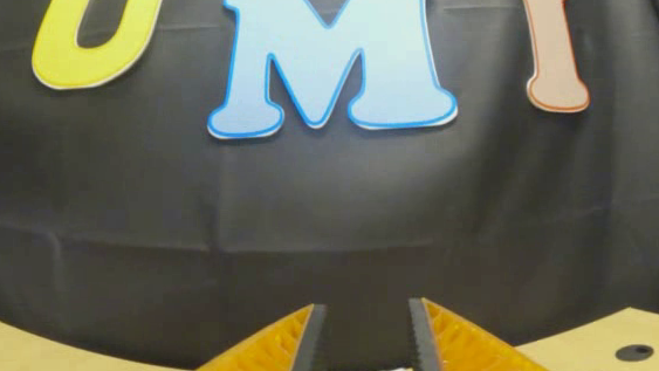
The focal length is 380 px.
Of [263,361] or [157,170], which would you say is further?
[157,170]

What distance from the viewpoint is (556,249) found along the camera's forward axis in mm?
598

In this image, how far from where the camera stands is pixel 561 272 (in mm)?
601

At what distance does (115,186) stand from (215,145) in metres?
0.20

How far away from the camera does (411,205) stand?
59.9cm

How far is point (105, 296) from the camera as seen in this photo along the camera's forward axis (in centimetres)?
56.1

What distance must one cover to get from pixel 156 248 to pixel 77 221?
167 millimetres

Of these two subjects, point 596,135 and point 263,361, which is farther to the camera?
point 596,135

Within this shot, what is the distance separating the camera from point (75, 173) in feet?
1.86

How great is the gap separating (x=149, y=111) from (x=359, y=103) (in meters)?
0.37

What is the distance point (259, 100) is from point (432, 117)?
0.30m

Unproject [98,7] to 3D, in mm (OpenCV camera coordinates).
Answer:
(-502, -394, 592)

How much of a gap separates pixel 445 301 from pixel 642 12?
945 millimetres

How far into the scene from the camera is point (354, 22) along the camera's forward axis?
2.025ft

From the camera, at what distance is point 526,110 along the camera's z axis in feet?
2.02

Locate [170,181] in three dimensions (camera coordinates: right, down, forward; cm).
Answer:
(-26.6, 0.0, 58.6)

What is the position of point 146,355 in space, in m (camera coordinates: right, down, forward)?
(-0.337, 0.361, 0.560)

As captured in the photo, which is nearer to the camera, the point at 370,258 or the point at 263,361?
the point at 263,361

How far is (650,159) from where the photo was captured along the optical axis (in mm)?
600

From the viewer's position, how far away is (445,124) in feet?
2.00

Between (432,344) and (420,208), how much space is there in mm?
503
